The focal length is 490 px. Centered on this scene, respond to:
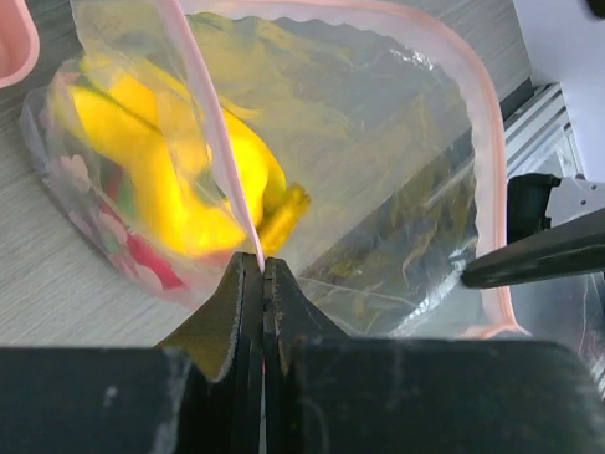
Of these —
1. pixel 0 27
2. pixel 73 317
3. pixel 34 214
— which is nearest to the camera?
pixel 0 27

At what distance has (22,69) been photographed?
287 millimetres

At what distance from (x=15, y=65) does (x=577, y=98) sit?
803 mm

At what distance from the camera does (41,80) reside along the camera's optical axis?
36.5 centimetres

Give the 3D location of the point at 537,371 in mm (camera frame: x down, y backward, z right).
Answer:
(10, -35, 16)

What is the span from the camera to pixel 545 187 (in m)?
0.55

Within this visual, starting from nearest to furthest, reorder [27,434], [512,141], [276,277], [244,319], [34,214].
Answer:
[27,434]
[244,319]
[276,277]
[34,214]
[512,141]

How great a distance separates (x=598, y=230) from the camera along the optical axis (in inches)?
4.84

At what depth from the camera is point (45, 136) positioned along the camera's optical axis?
323 millimetres

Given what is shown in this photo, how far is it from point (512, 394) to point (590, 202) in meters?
0.56

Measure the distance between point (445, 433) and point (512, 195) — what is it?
1.952 feet

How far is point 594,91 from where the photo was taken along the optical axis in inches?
30.33

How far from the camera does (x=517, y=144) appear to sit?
74.7cm

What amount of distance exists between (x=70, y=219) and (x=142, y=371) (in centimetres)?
39.5

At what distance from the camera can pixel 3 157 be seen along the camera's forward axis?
14.02 inches

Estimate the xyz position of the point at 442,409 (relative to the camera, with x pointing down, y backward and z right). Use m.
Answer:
(0.012, -0.033, 0.009)

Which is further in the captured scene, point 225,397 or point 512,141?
point 512,141

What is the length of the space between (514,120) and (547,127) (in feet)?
0.27

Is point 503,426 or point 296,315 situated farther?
point 296,315

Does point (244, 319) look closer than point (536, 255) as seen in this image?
Yes

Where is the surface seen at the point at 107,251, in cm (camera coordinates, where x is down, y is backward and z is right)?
(2.0, -37.8, -15.5)

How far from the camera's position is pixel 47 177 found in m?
0.35

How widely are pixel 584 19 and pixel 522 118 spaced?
6.27 inches
